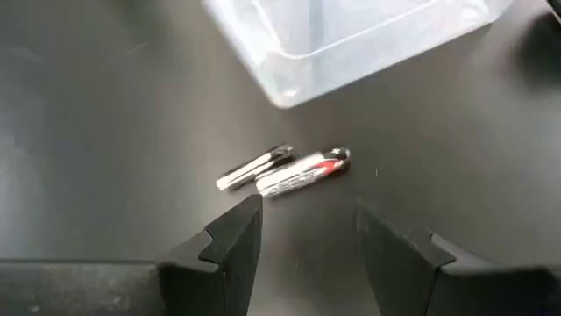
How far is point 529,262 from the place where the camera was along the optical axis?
0.442 ft

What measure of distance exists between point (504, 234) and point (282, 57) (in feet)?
0.511

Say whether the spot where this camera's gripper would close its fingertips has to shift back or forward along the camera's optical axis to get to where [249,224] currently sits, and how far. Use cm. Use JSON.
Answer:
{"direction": "back", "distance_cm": 2.9}

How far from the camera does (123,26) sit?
0.685ft

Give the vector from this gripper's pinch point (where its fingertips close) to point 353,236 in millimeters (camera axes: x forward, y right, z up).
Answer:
(41, 27, -21)

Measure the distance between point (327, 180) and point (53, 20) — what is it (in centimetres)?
24.7

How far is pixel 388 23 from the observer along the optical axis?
0.174m

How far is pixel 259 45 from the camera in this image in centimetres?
18.6

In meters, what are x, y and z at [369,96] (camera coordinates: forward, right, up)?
(0.167, 0.051, 0.038)

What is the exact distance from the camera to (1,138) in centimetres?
20.1

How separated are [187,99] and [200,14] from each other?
0.217ft

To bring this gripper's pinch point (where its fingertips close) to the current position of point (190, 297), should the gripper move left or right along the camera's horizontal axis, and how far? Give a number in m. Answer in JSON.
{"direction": "left", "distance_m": 0.025}

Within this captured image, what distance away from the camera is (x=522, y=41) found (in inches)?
6.32

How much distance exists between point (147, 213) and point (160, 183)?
0.063ft

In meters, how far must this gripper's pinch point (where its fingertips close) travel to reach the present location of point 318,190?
0.050

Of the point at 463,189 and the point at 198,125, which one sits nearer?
the point at 463,189

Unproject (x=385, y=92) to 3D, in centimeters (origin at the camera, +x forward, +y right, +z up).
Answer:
(16.6, 6.0, 4.0)

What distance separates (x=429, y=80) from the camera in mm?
164

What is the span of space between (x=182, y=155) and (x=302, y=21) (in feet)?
0.381

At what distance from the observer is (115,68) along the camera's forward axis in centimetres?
20.0

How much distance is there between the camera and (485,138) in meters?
0.151

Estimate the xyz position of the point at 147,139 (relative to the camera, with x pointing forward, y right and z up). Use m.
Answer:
(0.182, -0.087, 0.014)

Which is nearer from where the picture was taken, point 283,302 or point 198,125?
point 283,302

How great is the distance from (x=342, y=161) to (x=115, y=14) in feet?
0.664

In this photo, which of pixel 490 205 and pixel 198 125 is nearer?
pixel 490 205
